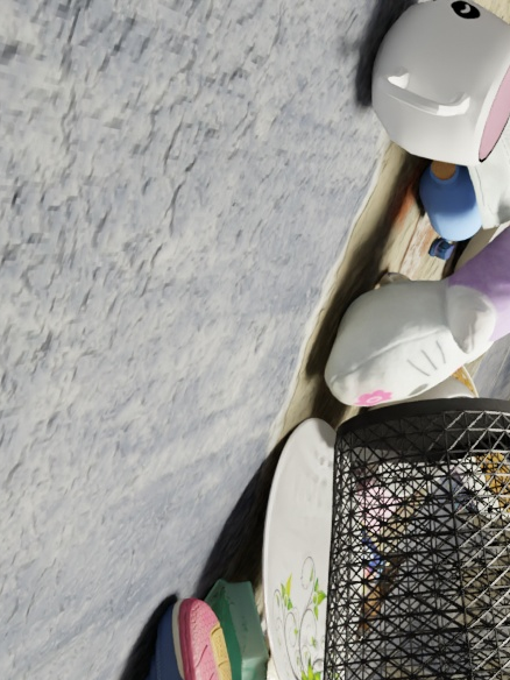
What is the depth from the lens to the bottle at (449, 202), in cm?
84.3
